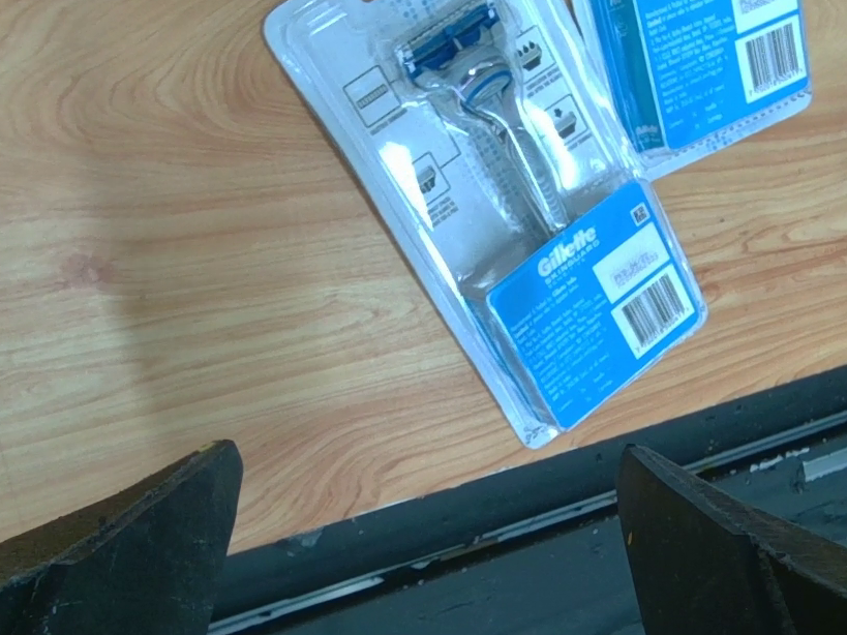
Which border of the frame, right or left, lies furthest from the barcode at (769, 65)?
left
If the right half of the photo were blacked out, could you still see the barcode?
no
